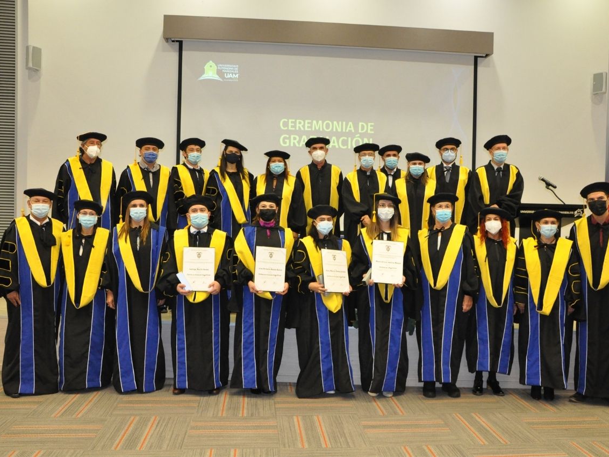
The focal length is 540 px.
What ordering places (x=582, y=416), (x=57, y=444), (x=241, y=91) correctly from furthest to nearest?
(x=241, y=91) > (x=582, y=416) > (x=57, y=444)

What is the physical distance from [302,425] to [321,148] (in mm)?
2827

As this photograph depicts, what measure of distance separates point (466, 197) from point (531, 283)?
130 cm

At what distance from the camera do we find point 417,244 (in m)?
4.97

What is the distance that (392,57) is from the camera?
752 cm

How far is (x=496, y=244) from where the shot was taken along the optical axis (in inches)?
180

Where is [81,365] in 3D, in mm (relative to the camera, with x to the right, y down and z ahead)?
(-1794, 1105, 4403)

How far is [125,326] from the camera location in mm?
4427

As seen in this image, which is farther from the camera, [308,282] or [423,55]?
[423,55]

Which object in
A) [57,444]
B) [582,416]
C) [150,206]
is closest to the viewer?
[57,444]

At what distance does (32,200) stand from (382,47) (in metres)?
4.92

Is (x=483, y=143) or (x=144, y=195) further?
(x=483, y=143)

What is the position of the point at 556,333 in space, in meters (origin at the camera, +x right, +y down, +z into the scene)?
(2.08, 0.86, 4.44)

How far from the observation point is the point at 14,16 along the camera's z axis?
7.18 meters

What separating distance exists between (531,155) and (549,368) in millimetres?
4146

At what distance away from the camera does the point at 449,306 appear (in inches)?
176

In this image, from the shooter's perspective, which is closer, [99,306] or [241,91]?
[99,306]

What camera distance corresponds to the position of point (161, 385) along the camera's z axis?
450 centimetres

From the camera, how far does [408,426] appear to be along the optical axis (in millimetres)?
3752

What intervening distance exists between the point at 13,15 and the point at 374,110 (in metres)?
4.94

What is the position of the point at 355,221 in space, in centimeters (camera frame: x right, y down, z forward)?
(49, -7, 528)

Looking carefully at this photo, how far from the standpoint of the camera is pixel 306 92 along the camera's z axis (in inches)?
294

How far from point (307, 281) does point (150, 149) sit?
213 centimetres
